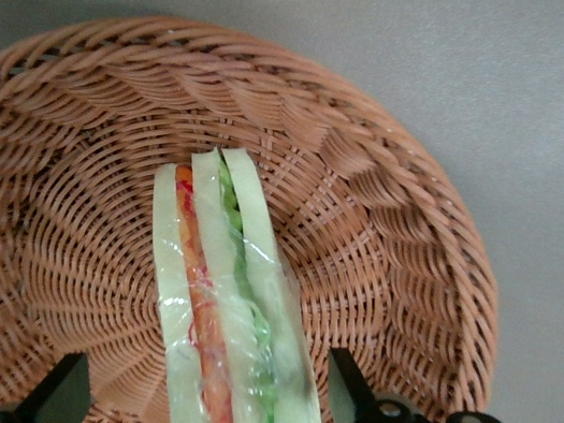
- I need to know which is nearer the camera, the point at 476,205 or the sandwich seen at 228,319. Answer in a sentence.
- Weighing the point at 476,205 against the sandwich seen at 228,319 for camera distance, the nearer is the sandwich seen at 228,319.
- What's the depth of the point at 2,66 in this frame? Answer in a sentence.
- From the lens, the point at 2,66 is about 0.157 meters away.
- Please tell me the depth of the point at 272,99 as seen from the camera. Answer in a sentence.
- The estimated depth of the point at 272,99 from the camera is 0.163 meters.
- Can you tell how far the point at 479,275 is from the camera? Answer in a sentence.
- The depth of the point at 479,275 is 0.170 meters.
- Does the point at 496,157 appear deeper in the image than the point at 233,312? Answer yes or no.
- yes
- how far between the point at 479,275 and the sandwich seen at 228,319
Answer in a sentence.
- Measured in 3D, the distance from the point at 479,275 to the sandwich seen at 228,319 is 0.102 meters.
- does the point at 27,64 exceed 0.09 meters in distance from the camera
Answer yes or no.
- yes
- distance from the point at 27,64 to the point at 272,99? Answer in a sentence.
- The point at 27,64 and the point at 272,99 are 0.096 meters apart.
